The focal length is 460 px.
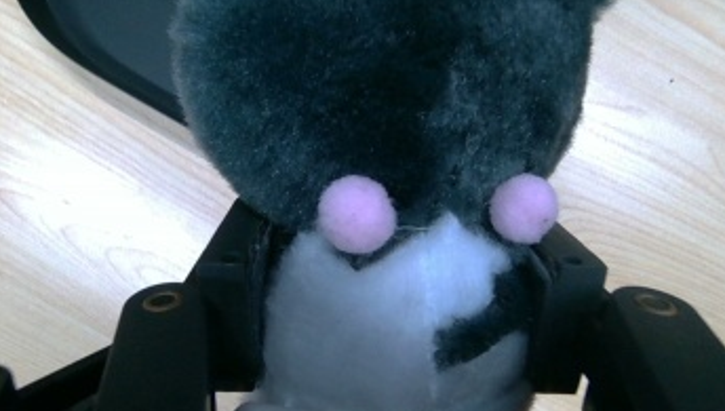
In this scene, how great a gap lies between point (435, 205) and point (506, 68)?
0.077ft

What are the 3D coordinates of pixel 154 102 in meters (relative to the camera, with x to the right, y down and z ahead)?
(-0.120, -0.060, 0.259)

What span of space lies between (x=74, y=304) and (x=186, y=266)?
2.89 inches

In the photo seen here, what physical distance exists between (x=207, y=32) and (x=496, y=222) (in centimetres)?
5.5

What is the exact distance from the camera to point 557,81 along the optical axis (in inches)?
2.84

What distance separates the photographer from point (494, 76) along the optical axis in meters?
0.069

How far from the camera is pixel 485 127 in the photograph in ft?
0.235

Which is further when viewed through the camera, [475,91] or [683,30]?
[683,30]

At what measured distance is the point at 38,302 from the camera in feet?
0.883

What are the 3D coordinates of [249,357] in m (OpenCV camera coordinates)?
(-0.019, 0.026, 0.077)

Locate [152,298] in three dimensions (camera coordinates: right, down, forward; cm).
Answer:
(-3.3, 1.5, 7.1)

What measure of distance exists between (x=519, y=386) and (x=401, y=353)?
0.025 m

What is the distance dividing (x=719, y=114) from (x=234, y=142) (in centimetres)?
30.7

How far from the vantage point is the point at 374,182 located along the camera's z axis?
7.3 centimetres

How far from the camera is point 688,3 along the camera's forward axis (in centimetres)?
27.0

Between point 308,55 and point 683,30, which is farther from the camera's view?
point 683,30

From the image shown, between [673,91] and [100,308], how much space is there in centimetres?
36.4

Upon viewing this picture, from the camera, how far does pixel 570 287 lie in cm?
7.6

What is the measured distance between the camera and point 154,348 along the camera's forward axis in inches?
2.32

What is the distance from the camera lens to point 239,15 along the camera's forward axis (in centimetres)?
6.6

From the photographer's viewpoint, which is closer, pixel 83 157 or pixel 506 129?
pixel 506 129
